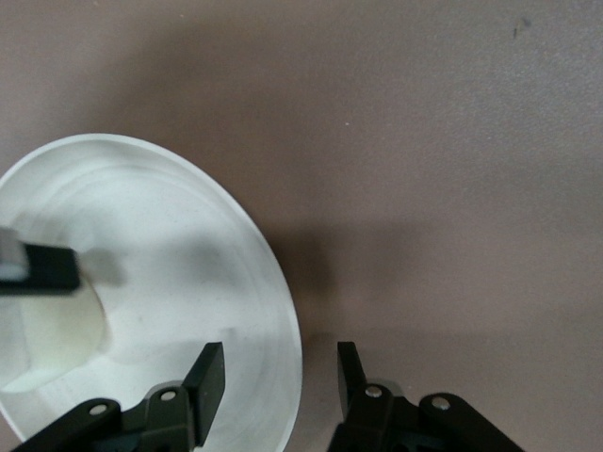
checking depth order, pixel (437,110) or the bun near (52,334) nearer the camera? pixel (437,110)
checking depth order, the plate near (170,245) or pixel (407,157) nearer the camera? pixel (407,157)
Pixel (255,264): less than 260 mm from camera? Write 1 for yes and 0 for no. 1
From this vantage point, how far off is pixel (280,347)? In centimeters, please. roughly 17.2 cm
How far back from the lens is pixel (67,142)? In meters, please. roughly 0.163 m
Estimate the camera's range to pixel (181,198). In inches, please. roughly 7.0 in
